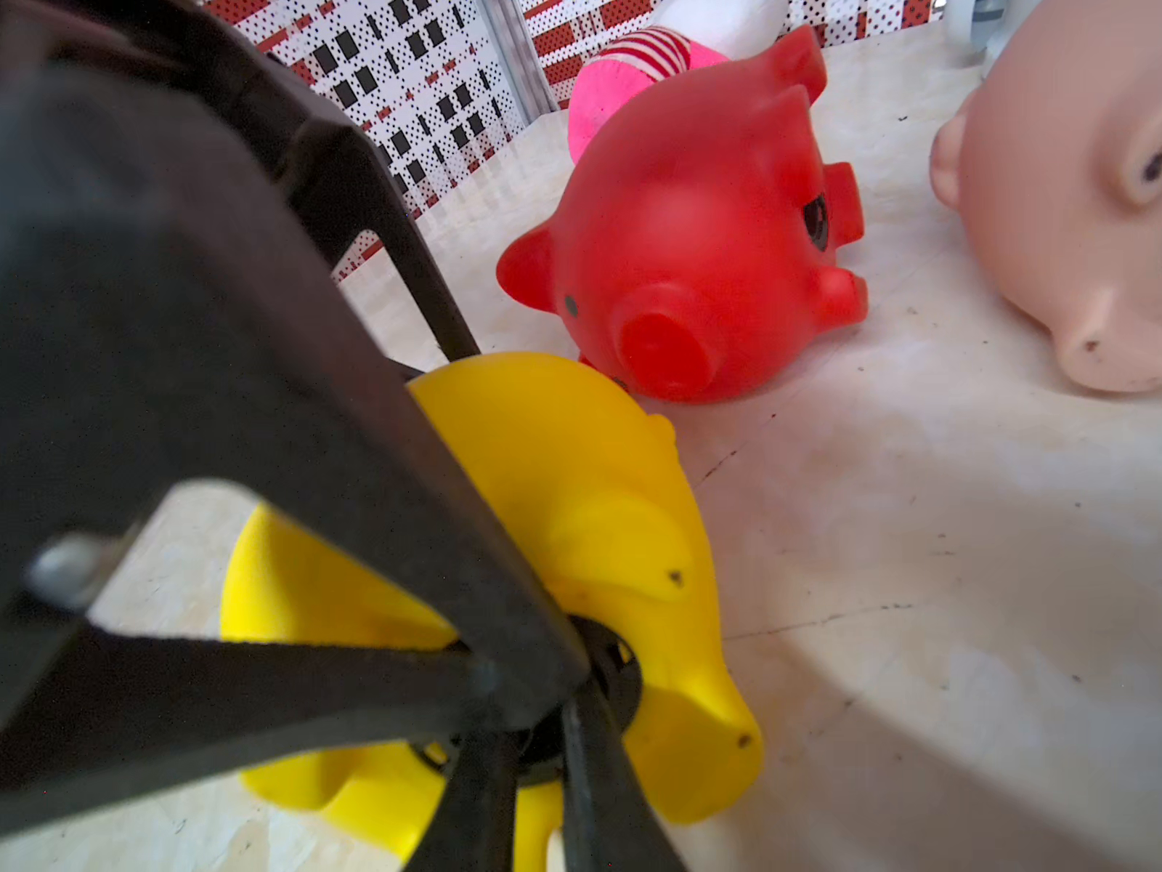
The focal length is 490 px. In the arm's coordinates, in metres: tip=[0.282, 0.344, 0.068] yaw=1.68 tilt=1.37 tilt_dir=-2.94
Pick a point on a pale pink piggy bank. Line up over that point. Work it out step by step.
Pale pink piggy bank: at (1079, 155)
Spot straight below the gripper: (537, 706)
Gap right in the picture ≈ 0.145 m
Gap up in the picture ≈ 0.083 m
Picture right, in the arm's axes = (cos(yaw), sin(yaw)) = (cos(1.68), sin(1.68)) = (-0.109, 0.994)
Picture up, in the arm's axes = (-sin(yaw), cos(yaw)) = (-0.994, -0.109)
Move = gap right × picture right + gap up × picture up = 0.145 × (-0.109, 0.994) + 0.083 × (-0.994, -0.109) = (-0.098, 0.135) m
Target = tip + move = (0.282, 0.344) + (-0.098, 0.135) = (0.184, 0.479) m
Length of the move = √((-0.098)² + 0.135²) = 0.167 m
Lined up before the move (within 0.02 m)? 0.167 ≥ 0.02, so no
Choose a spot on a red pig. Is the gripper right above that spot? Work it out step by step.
Red pig: at (683, 267)
Spot straight below the gripper: (537, 706)
Gap right in the picture ≈ 0.057 m
Gap up in the picture ≈ 0.101 m
Picture right, in the arm's axes = (cos(yaw), sin(yaw)) = (cos(1.68), sin(1.68)) = (-0.109, 0.994)
Picture up, in the arm's axes = (-sin(yaw), cos(yaw)) = (-0.994, -0.109)
Move = gap right × picture right + gap up × picture up = 0.057 × (-0.109, 0.994) + 0.101 × (-0.994, -0.109) = (-0.107, 0.046) m
Target = tip + move = (0.282, 0.344) + (-0.107, 0.046) = (0.175, 0.390) m
Length of the move = √((-0.107)² + 0.046²) = 0.116 m
Lined up (within 0.02 m)? 0.116 ≥ 0.02, so no
